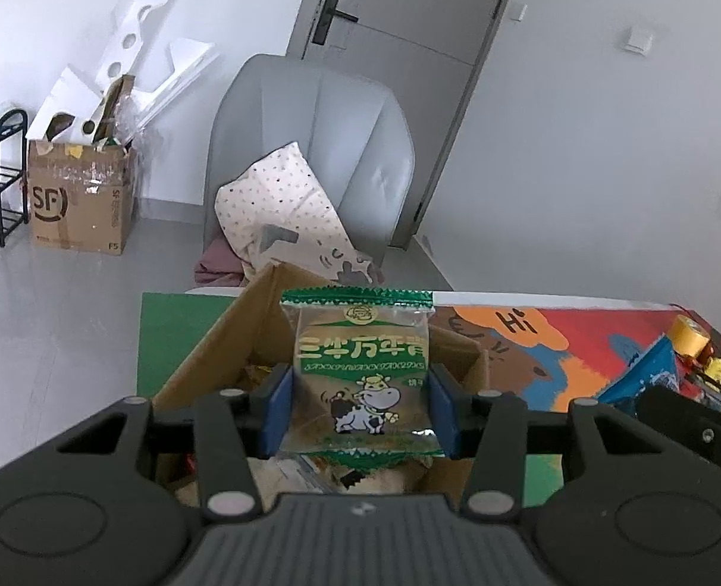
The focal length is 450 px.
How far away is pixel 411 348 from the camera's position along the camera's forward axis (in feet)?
0.49

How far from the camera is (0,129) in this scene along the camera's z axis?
104.3cm

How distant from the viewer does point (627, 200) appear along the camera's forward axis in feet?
3.74

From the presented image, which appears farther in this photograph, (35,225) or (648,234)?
(35,225)

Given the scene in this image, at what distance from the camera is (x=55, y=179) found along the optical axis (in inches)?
48.14

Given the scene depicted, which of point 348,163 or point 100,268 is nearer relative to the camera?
point 348,163

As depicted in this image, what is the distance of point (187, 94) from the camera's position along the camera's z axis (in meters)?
1.48

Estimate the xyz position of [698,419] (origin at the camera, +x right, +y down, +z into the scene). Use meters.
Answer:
(0.120, 0.047, 0.119)

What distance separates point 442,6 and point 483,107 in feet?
1.60

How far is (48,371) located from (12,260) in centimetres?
57.4

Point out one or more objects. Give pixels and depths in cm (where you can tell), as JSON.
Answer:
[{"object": "cardboard box", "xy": [223, 353]}, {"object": "green snack packet", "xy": [361, 376], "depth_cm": 14.4}, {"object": "grey chair", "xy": [313, 150], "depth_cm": 97.1}]

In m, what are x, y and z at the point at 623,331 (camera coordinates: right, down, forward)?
(0.422, 0.066, 0.623)

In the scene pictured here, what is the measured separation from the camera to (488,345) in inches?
18.72

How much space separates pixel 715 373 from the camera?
1.826 feet

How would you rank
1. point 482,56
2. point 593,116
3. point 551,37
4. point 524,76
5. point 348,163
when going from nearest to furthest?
point 348,163 < point 593,116 < point 551,37 < point 524,76 < point 482,56

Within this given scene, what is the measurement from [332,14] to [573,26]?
92.8cm

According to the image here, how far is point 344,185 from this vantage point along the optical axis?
101.2 cm

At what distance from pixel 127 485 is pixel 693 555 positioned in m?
0.09
